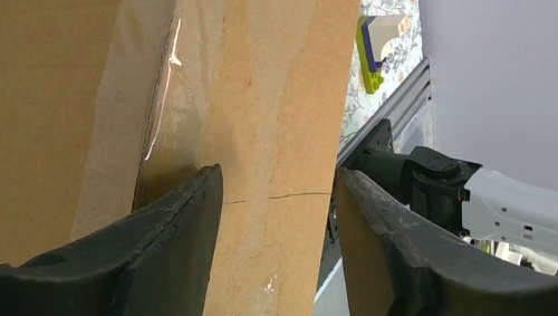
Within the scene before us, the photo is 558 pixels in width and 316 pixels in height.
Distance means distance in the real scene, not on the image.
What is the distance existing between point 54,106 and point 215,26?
5.7cm

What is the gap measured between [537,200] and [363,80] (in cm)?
24.6

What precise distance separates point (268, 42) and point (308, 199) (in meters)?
0.069

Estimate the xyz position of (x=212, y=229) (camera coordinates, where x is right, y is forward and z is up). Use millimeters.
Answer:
(-19, 142, -20)

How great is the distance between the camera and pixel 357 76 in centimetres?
60.1

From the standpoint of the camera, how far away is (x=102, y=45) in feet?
0.461

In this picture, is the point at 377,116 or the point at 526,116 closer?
the point at 377,116

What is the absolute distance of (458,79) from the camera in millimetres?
820

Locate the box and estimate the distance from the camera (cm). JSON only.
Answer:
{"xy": [59, 36], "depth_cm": 15.3}

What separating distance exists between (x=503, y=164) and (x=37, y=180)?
854 millimetres

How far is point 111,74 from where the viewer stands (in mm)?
137

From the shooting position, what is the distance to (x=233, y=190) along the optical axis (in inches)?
6.29

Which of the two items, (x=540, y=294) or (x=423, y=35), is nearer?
(x=540, y=294)

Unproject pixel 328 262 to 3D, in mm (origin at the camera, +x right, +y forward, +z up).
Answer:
(58, 575, -122)

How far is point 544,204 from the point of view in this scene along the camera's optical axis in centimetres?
47.8

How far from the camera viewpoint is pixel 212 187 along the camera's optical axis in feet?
0.455

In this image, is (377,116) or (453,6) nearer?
(377,116)

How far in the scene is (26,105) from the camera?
159mm
